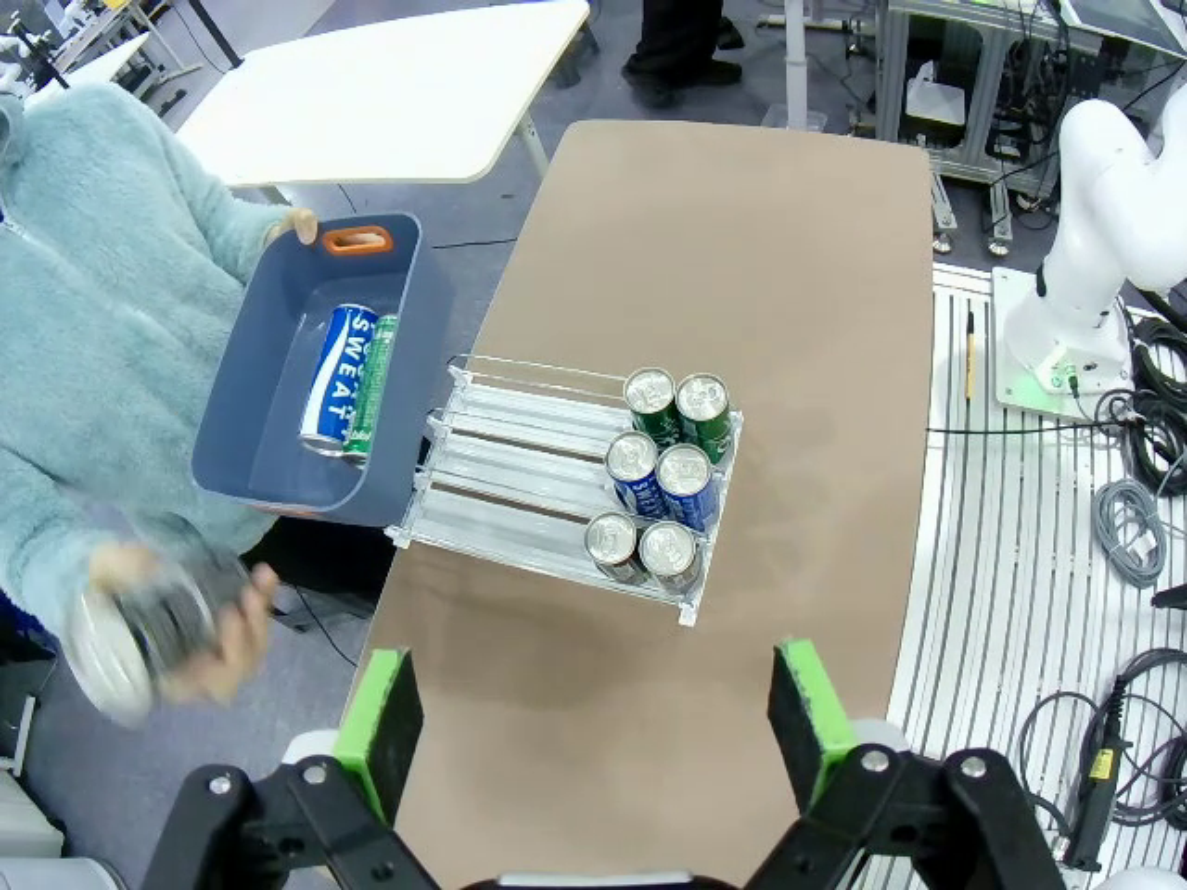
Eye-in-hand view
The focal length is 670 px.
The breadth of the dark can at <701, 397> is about 4.5 centimeters.
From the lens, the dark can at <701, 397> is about 63.7 centimeters away.
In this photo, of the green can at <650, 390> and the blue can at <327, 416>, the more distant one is the green can.
